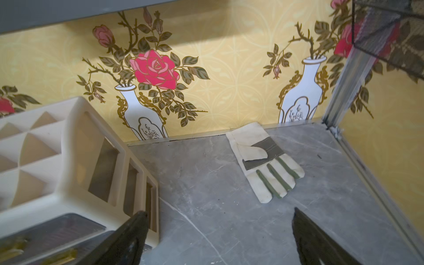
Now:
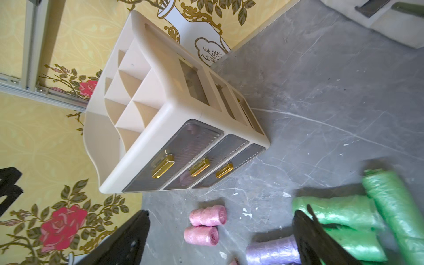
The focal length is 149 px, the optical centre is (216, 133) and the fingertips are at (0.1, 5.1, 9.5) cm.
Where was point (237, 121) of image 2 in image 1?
[129, 216]
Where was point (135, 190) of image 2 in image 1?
out of view
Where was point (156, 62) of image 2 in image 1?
[68, 152]
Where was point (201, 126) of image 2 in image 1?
[81, 221]
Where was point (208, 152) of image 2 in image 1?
[77, 245]
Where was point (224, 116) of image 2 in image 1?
[115, 211]
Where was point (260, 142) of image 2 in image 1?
[147, 241]
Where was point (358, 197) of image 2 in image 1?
out of view
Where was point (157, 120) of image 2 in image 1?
[31, 206]
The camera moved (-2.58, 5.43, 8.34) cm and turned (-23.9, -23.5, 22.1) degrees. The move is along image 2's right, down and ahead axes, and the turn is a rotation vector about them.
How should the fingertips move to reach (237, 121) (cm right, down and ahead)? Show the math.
Same point in image 1: (129, 216)
Lens distortion: small, but non-square pixels can throw off triangulation
Estimated depth: about 24.8 cm
Right of the camera = (x - centre x) * depth / focal length = (237 - 216) * 24.8 / 149 = 3.5 cm
Down from the camera = (y - centre y) * depth / focal length = (121 - 133) * 24.8 / 149 = -2.0 cm
Offset = (right, down, depth) - fingertips = (3.5, -2.0, 24.8) - (0.1, 5.1, 9.5) = (3.4, -7.1, 15.3) cm
Would the fingertips close on that exact spot? no
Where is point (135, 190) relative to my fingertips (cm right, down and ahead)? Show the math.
Same point in image 1: out of view, so can't triangulate
Estimated depth: about 25.7 cm
Right of the camera: about -14.0 cm
Down from the camera: about 9.2 cm
Offset = (right, down, depth) - fingertips = (-14.0, 9.2, 25.7) - (0.1, 5.1, 9.5) = (-14.1, 4.1, 16.2) cm
Would the fingertips close on that exact spot? no
